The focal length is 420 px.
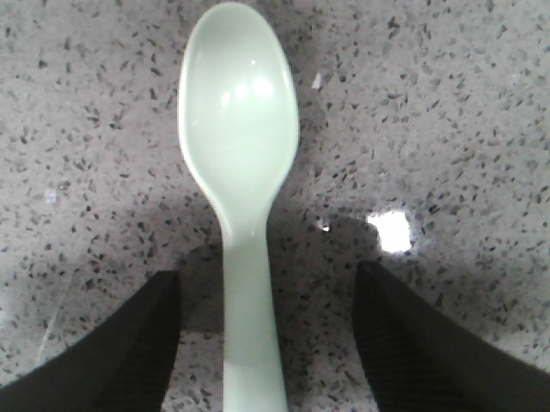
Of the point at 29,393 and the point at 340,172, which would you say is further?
the point at 340,172

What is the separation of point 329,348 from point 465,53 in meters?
0.092

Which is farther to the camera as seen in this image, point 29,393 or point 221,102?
point 221,102

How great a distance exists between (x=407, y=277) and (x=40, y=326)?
10.9 centimetres

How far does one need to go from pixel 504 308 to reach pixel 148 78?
4.76 inches

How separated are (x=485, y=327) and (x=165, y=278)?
0.092m

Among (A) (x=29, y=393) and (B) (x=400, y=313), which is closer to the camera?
(A) (x=29, y=393)

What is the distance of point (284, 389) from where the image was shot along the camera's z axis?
0.404 ft

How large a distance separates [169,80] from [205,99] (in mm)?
14

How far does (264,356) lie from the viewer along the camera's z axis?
0.386ft

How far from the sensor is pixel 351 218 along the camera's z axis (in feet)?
0.399

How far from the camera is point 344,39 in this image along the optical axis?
117 mm

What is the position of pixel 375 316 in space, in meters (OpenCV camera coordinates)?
(0.027, 0.031, 0.102)

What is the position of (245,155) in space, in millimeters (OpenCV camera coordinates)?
(-5, -8, 115)

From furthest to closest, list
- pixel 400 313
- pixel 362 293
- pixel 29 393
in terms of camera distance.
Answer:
pixel 362 293 → pixel 400 313 → pixel 29 393

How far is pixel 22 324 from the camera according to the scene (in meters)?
0.127

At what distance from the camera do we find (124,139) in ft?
0.398

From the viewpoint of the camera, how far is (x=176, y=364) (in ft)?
0.414

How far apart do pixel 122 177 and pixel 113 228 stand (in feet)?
0.050

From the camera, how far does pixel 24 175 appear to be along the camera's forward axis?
123 millimetres

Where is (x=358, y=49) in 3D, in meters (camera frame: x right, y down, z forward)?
(0.026, -0.038, 0.117)

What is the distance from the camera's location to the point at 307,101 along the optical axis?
0.119 m

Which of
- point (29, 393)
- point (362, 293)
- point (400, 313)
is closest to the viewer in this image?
point (29, 393)
